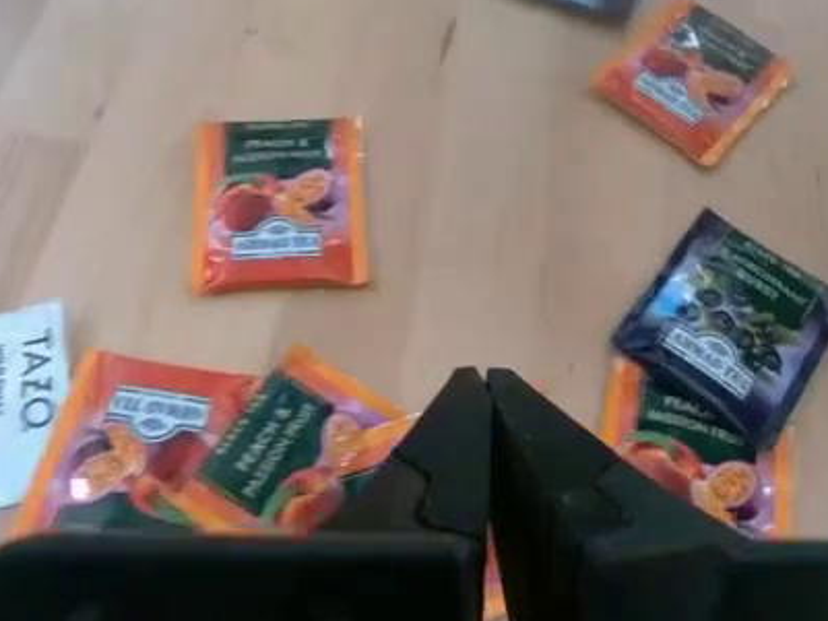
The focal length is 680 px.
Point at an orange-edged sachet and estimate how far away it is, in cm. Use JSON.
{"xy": [279, 174], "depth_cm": 26.5}
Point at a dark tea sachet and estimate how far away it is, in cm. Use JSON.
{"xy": [727, 327], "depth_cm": 24.4}
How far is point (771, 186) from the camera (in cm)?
27.9
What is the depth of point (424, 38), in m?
0.31
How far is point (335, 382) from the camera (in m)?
0.23
